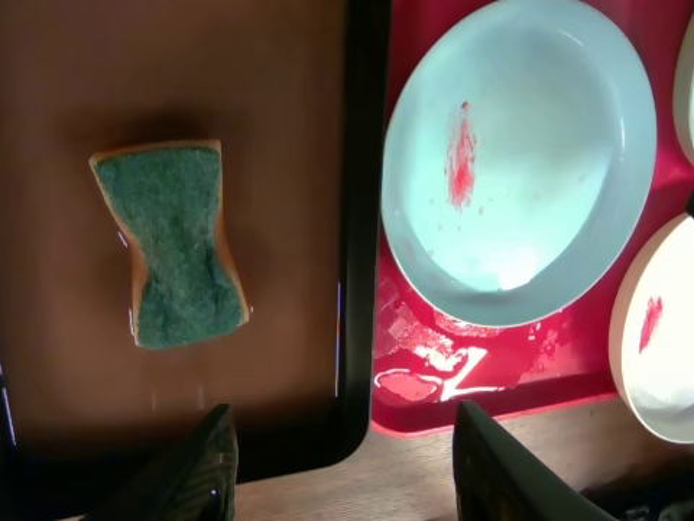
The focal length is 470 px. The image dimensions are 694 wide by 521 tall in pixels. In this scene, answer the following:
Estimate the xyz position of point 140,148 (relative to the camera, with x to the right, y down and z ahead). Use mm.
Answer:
(-88, -48, 200)

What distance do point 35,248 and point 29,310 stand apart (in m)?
0.031

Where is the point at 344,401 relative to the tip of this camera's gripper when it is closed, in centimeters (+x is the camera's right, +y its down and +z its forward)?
(-0.1, 5.1, 18.8)

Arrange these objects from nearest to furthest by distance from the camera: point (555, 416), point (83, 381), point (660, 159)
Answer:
point (83, 381) < point (660, 159) < point (555, 416)

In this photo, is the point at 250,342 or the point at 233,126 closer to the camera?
the point at 233,126

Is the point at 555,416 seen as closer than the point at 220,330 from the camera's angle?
No

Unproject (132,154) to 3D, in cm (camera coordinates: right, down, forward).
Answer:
(-9.0, -4.4, 19.6)

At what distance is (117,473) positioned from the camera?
250 mm

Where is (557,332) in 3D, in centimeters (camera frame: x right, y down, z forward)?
(15.1, 5.1, 33.6)

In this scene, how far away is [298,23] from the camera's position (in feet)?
0.745

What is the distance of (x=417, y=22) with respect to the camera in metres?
0.245

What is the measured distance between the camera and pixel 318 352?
0.915 feet

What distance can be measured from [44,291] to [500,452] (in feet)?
0.749

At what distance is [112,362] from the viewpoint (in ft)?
0.800

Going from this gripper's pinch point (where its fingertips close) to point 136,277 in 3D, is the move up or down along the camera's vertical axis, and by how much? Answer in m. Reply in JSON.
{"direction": "up", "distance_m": 0.026}

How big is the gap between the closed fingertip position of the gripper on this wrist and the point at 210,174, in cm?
14.7

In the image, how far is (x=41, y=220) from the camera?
0.216 m

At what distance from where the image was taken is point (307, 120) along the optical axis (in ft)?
0.791

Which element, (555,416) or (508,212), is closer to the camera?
(508,212)

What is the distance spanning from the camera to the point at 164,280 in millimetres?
215

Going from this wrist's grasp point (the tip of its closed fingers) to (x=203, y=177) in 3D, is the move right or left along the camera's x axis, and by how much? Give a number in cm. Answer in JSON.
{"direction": "left", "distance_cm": 6.3}

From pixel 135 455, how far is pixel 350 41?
0.249 meters

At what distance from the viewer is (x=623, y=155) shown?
0.990ft

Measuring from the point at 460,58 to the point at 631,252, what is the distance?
19.4 cm

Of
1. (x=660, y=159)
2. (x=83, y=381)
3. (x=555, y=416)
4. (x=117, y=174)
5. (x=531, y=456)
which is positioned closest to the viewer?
(x=531, y=456)

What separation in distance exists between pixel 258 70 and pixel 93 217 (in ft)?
0.347

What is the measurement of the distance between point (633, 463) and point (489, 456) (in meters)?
0.437
